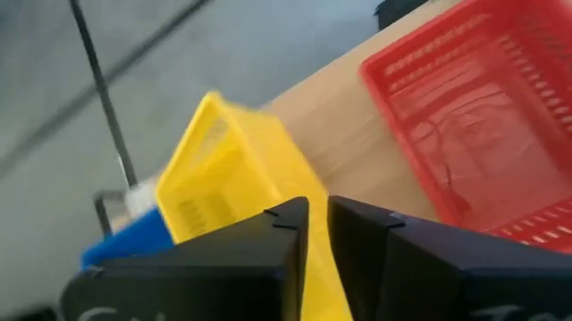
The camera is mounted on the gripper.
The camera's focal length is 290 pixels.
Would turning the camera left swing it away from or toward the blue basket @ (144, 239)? toward
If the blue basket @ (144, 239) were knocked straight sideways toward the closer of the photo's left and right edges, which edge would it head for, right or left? left
